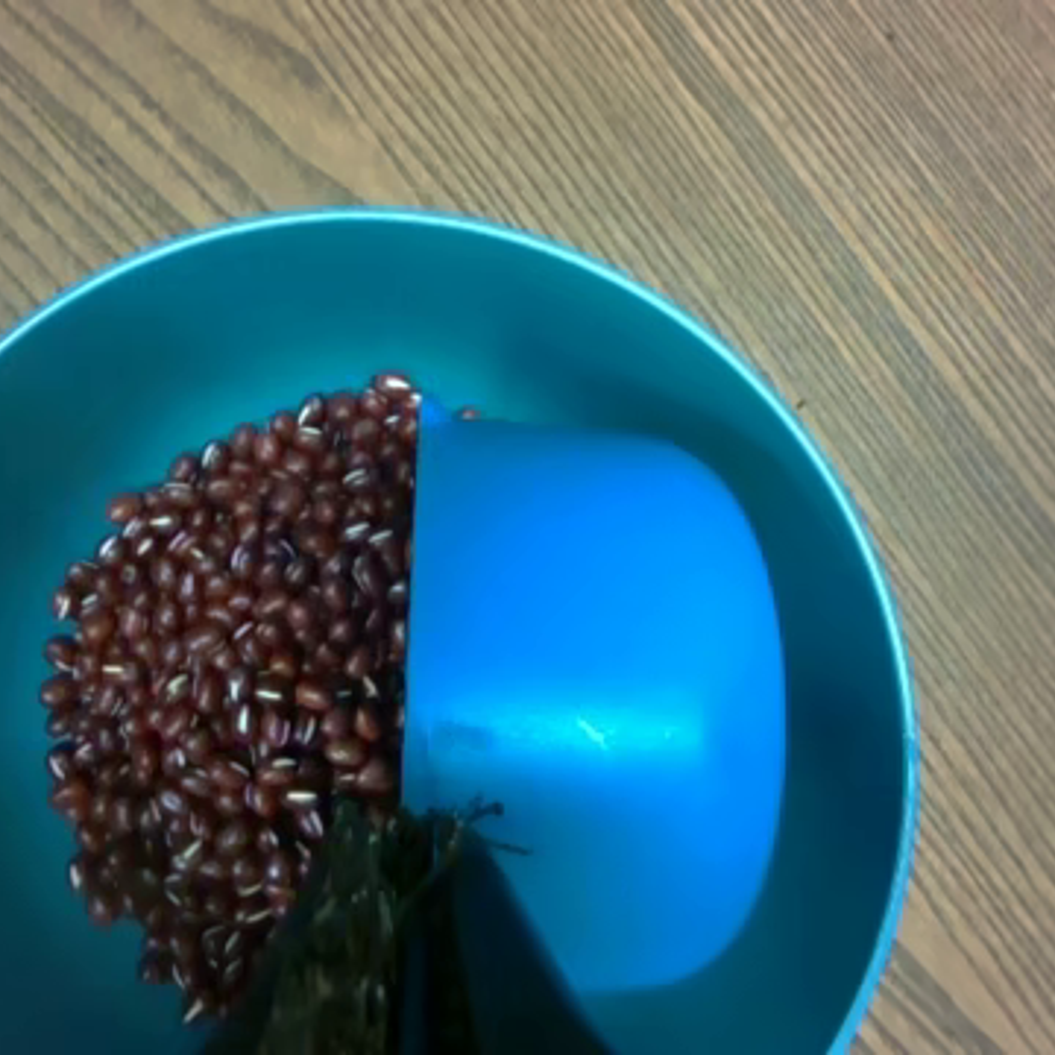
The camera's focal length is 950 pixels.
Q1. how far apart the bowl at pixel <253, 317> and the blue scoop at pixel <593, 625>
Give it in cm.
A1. roughly 8.9 cm

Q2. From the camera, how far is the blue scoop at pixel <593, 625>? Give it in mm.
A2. roughly 109 mm

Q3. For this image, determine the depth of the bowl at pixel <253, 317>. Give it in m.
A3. roughly 0.166 m

